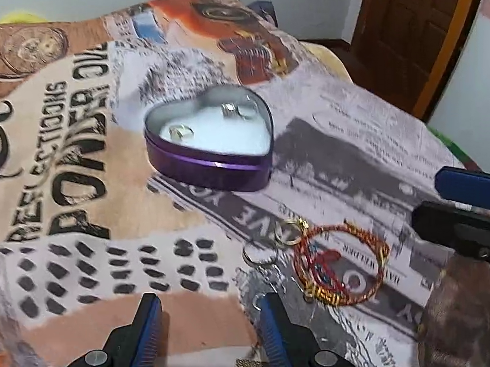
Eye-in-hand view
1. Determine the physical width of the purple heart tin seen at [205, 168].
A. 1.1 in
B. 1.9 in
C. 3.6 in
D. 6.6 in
C. 3.6 in
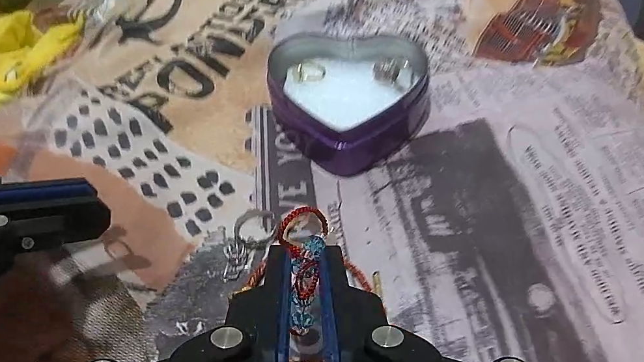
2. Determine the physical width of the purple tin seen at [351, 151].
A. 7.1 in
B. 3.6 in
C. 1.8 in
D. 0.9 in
B. 3.6 in
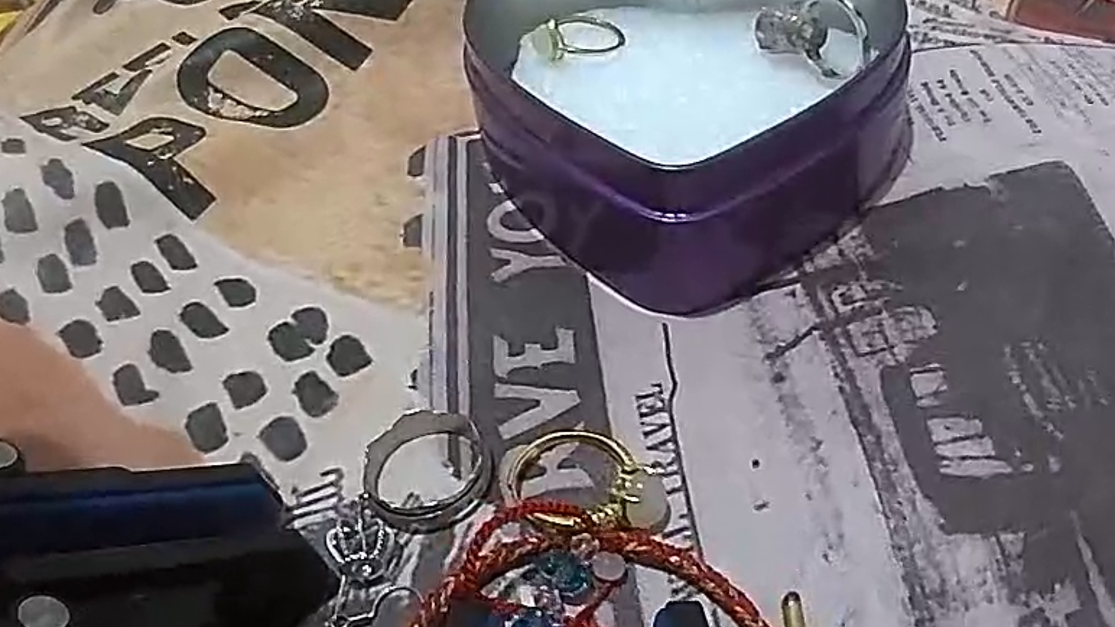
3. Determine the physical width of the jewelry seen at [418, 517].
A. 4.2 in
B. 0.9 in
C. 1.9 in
B. 0.9 in
